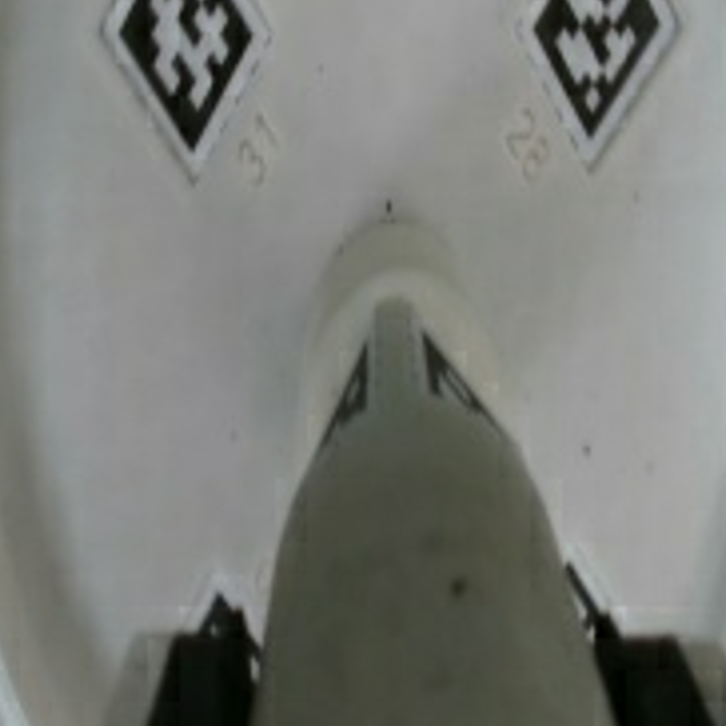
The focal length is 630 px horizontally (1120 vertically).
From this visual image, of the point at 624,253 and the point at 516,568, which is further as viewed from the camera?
the point at 624,253

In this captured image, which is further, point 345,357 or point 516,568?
point 345,357

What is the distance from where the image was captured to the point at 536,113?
0.455ft

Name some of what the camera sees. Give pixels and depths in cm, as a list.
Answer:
- post (404, 504): 7.1 cm
- disc (45, 345): 14.5 cm

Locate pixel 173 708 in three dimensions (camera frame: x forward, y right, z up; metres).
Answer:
(0.076, -0.022, -0.023)

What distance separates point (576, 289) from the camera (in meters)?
0.146

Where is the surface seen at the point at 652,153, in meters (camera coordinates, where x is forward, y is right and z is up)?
(0.140, 0.065, 0.027)

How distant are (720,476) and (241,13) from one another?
0.129 meters

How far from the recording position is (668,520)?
0.515 feet

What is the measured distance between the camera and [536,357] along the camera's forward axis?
14.9 centimetres

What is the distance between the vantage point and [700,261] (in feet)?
0.475

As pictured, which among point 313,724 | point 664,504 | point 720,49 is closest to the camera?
point 313,724

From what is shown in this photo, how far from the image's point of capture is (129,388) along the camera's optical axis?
0.485ft

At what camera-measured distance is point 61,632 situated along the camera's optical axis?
6.13 inches

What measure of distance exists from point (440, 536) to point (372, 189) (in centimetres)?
8.0

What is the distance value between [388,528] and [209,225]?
85mm

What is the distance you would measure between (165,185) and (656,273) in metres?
0.112

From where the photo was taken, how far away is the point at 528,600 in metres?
0.066
